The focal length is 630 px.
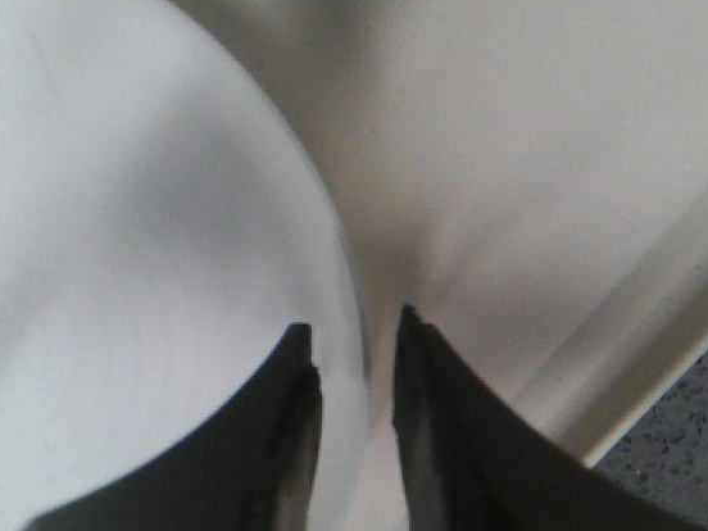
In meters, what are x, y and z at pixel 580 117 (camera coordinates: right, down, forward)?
(0.050, -0.032, 0.136)

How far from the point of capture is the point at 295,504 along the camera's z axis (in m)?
0.097

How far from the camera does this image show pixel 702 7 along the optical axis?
0.130 metres

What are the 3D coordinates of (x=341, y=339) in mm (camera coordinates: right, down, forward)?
(-3, 17, 146)

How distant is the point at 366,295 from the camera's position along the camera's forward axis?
0.483 feet

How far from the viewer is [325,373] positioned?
148mm

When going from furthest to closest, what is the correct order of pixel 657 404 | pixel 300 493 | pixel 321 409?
pixel 657 404 > pixel 321 409 > pixel 300 493

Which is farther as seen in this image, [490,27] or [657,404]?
[657,404]

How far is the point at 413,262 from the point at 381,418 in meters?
0.039

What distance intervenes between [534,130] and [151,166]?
0.084m

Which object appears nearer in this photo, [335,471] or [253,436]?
[253,436]

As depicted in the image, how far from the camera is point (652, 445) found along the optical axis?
0.155m

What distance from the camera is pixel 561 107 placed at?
135 mm

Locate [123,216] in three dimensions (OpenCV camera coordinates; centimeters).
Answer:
(-5.2, -1.1, 14.2)

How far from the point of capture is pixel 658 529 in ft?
0.210

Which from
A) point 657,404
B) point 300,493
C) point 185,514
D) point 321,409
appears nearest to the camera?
point 185,514

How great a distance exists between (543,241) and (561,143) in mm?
23

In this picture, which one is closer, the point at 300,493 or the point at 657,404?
the point at 300,493

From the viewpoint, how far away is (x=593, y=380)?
150 millimetres

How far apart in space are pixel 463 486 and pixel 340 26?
0.096 m

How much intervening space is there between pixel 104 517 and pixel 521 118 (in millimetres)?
110

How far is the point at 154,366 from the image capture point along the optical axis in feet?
0.494

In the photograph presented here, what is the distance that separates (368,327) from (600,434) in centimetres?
5.9
